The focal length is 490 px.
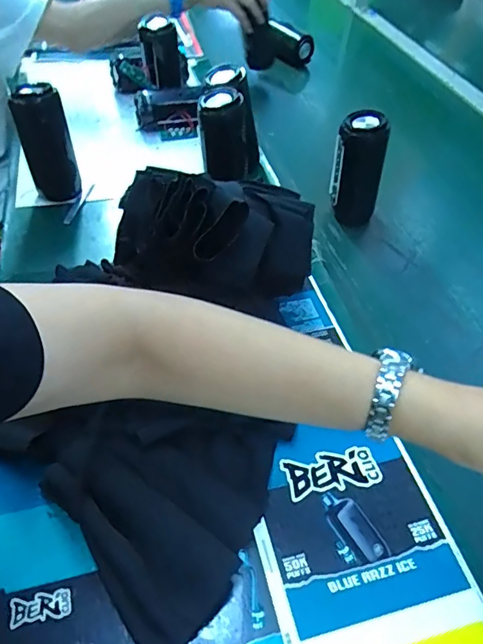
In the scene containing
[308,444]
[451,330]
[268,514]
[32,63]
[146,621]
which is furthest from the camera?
[32,63]

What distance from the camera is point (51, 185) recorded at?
66.1cm

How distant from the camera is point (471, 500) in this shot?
42.0cm

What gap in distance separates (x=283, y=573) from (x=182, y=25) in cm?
106.0

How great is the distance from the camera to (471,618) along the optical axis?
1.179 ft

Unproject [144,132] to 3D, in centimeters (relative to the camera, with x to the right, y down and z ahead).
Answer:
(-16.0, -31.2, 80.3)

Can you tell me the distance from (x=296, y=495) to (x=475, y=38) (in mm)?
1788

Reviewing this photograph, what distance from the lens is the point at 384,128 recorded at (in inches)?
23.69

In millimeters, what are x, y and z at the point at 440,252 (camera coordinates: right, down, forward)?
(276, -97, 675)

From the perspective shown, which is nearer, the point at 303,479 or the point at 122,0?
the point at 303,479

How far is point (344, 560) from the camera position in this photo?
0.386m

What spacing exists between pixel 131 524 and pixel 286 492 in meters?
0.133

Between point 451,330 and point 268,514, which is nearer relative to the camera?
point 268,514

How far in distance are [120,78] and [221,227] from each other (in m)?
0.597

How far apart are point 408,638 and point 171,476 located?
0.694 feet

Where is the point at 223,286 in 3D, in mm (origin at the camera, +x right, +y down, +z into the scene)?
(-17, -33, 447)

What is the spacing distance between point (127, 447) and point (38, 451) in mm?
73

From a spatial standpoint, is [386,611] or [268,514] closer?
[386,611]

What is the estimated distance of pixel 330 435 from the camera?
45.9 cm

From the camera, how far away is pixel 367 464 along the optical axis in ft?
1.445

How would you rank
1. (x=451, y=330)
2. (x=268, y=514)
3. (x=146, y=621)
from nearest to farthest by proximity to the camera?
(x=146, y=621) → (x=268, y=514) → (x=451, y=330)

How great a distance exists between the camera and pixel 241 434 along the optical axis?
44.2 cm

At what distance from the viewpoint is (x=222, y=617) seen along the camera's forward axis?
0.353m
